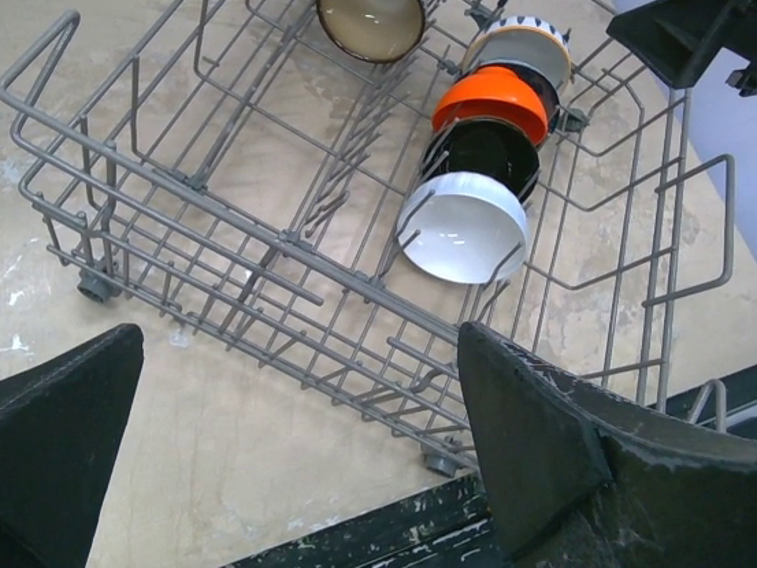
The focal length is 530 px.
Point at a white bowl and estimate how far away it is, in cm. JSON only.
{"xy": [472, 222], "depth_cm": 48.4}
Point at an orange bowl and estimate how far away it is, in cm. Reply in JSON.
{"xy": [493, 92], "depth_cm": 49.0}
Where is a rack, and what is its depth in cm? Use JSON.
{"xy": [226, 185], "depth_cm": 52.2}
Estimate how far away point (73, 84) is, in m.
0.51
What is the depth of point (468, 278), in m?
0.52
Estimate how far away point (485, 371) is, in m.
0.12
